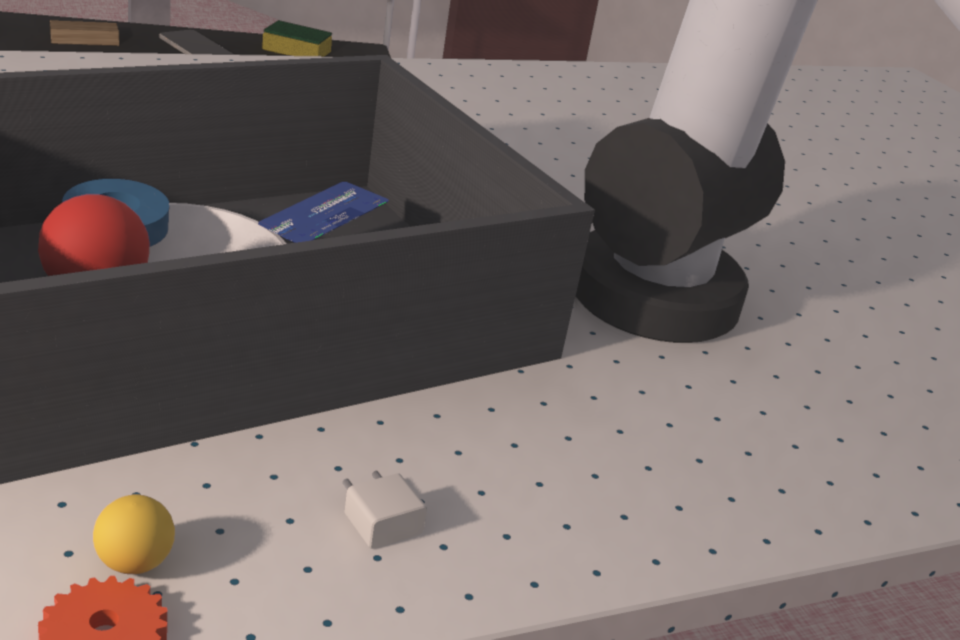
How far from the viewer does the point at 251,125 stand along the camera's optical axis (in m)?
0.912

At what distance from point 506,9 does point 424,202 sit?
82.62 inches

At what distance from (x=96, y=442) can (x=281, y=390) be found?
0.367ft

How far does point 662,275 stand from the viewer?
0.857 meters

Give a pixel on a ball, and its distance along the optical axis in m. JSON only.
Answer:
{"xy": [133, 534], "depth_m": 0.552}

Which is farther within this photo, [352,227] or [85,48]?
[85,48]

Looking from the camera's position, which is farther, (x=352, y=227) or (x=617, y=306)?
(x=352, y=227)

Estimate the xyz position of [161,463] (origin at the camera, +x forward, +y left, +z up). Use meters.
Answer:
(0.651, 0.184, -0.083)

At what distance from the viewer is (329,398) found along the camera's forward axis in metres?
0.712

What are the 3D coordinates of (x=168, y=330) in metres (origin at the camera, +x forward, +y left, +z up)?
(0.622, 0.172, -0.006)

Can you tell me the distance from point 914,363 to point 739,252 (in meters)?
0.191

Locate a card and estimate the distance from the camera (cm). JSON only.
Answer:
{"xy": [323, 212], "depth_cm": 84.3}

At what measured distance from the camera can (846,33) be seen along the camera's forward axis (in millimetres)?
2664

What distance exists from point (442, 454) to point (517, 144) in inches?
20.78

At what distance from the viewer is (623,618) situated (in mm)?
610

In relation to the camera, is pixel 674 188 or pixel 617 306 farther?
pixel 617 306

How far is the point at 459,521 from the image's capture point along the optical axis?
25.47 inches

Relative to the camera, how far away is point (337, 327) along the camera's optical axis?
2.249 ft

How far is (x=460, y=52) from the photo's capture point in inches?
114.67
